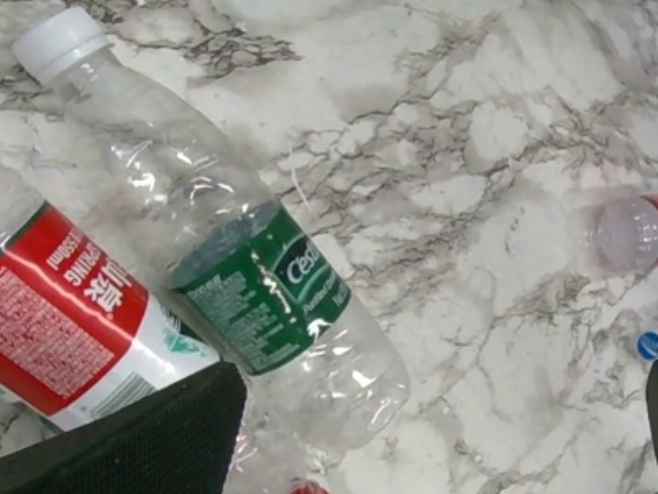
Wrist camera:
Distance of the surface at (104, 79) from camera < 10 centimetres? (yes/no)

no

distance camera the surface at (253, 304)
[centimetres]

32.1 centimetres

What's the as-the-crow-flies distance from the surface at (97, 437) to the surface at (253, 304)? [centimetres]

21.5 centimetres

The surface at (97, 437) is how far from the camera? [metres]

0.106 metres

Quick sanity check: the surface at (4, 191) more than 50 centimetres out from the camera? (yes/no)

no

